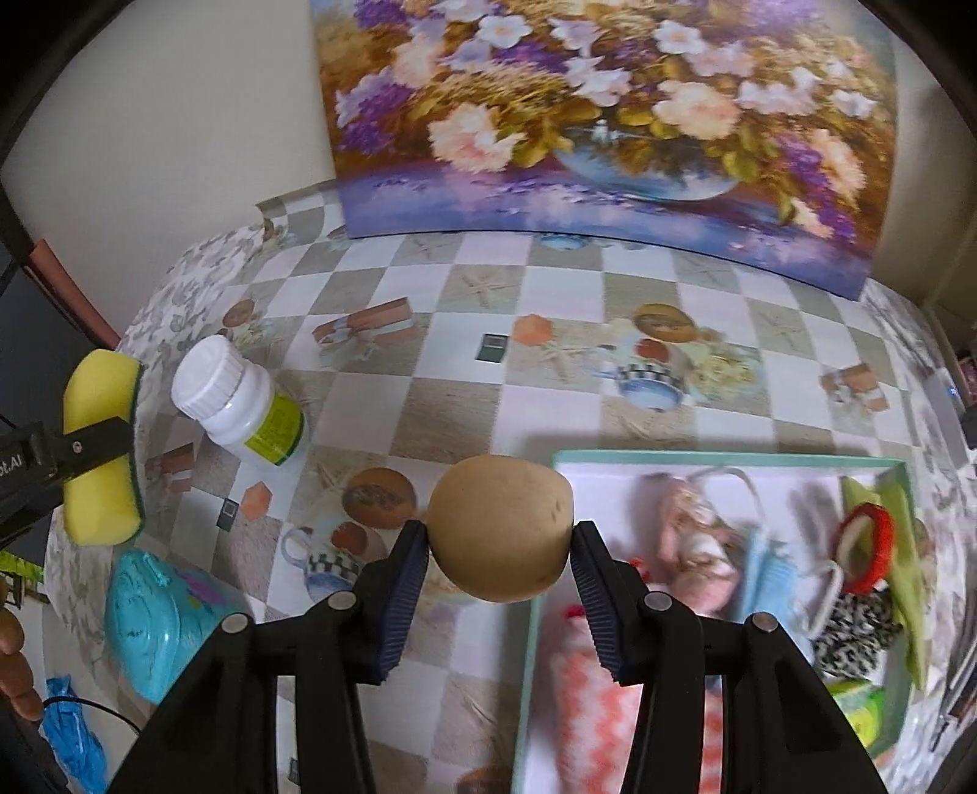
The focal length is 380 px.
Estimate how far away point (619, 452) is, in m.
0.19
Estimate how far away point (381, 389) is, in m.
0.26
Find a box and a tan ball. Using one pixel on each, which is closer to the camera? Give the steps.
Box: pixel (721, 455), depth ≈ 18.2 cm
Tan ball: pixel (501, 529), depth ≈ 10.7 cm
Depths: 10.7 < 18.2
Closer: tan ball
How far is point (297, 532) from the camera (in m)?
0.22
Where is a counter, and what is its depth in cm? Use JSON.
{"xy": [464, 391], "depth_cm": 25.3}
